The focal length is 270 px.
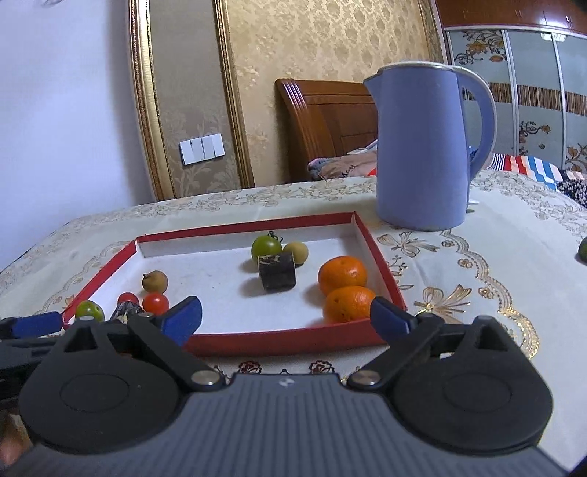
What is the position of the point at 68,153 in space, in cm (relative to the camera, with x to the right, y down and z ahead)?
(-80.5, -29.2, 74.0)

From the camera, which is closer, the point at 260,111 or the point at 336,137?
the point at 260,111

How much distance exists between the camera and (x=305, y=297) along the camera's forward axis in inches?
10.11

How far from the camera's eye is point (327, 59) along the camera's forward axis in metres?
1.321

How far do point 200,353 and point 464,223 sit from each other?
0.386 meters

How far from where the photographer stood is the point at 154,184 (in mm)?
908

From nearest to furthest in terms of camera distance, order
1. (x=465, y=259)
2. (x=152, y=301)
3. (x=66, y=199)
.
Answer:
(x=152, y=301) < (x=465, y=259) < (x=66, y=199)

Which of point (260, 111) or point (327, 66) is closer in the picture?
point (260, 111)

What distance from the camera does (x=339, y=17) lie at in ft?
4.244

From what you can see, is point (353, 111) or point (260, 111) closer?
point (260, 111)

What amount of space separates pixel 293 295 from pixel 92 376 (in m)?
0.224

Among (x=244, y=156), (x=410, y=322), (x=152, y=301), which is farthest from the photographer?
(x=244, y=156)

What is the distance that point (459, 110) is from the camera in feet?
0.983

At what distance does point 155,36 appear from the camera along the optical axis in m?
0.749

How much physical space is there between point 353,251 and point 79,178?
1000 millimetres

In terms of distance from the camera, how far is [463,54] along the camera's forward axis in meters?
2.329

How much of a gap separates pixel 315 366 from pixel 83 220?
0.841 meters

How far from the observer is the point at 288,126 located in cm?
126.6

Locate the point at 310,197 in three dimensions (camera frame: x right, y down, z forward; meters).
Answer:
(0.048, -0.070, 0.538)

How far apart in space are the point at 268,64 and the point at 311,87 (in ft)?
0.822

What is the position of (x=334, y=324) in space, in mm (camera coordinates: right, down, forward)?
(32, 61, 175)

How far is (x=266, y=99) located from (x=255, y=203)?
82.8 centimetres

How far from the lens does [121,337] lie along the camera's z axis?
7.4 centimetres
